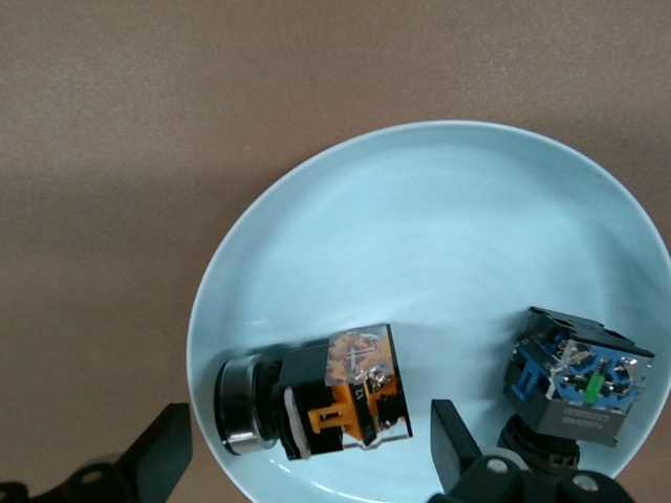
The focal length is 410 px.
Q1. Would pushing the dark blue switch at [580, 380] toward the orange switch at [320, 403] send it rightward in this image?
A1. no

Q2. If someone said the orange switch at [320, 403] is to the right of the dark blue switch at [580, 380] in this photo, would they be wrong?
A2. yes

